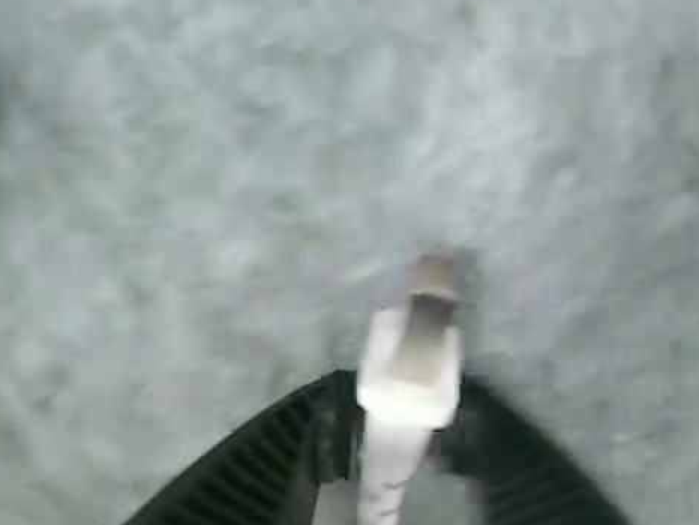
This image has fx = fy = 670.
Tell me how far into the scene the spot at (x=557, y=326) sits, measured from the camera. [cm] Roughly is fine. 11 centimetres
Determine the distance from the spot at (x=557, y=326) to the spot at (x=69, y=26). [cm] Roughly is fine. 8 centimetres
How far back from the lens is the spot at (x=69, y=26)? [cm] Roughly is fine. 9 centimetres
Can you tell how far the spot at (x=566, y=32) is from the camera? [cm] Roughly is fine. 10 centimetres
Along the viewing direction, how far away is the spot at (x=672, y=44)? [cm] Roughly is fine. 10 centimetres
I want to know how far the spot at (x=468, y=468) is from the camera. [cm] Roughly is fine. 10 centimetres
